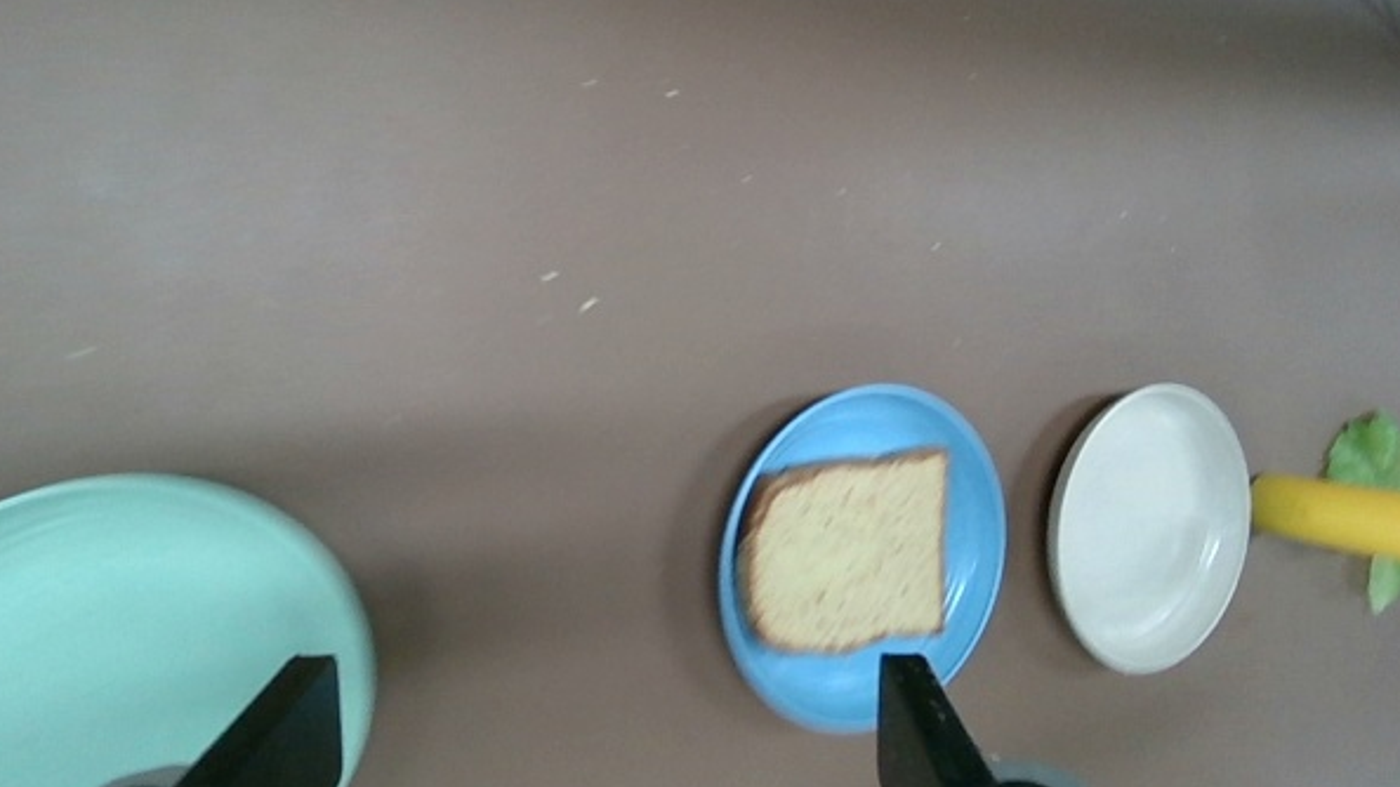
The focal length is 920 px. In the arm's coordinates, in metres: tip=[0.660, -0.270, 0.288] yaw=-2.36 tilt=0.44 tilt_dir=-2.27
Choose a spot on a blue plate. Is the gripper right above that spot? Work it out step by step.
Blue plate: pixel (821, 693)
Where the gripper would land: (384, 437)
Offset right in the image ~ 0.238 m
Offset up in the image ~ -0.170 m
Image right, in the arm's axes = (cos(yaw), sin(yaw)) = (cos(-2.36), sin(-2.36)) = (-0.710, -0.704)
Image up, in the arm's axes = (-sin(yaw), cos(yaw)) = (0.704, -0.710)
Move = offset right * image right + offset up * image up = 0.238 * (-0.710, -0.704) + (-0.170) * (0.704, -0.710) = (-0.289, -0.047) m
Goal = tip + move = (0.660, -0.270) + (-0.289, -0.047) = (0.371, -0.317) m
Distance to move = sqrt((-0.289)**2 + (-0.047)**2) = 0.293 m
Lined up (within 0.02 m)? 0.293 >= 0.02, so no
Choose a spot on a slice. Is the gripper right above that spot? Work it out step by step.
Slice: pixel (842, 540)
Where the gripper would land: (384, 437)
Offset right in the image ~ 0.248 m
Offset up in the image ~ -0.079 m
Image right, in the arm's axes = (cos(yaw), sin(yaw)) = (cos(-2.36), sin(-2.36)) = (-0.710, -0.704)
Image up, in the arm's axes = (-sin(yaw), cos(yaw)) = (0.704, -0.710)
Move = offset right * image right + offset up * image up = 0.248 * (-0.710, -0.704) + (-0.079) * (0.704, -0.710) = (-0.232, -0.119) m
Goal = tip + move = (0.660, -0.270) + (-0.232, -0.119) = (0.428, -0.389) m
Distance to move = sqrt((-0.232)**2 + (-0.119)**2) = 0.261 m
Lined up (within 0.02 m)? 0.261 >= 0.02, so no
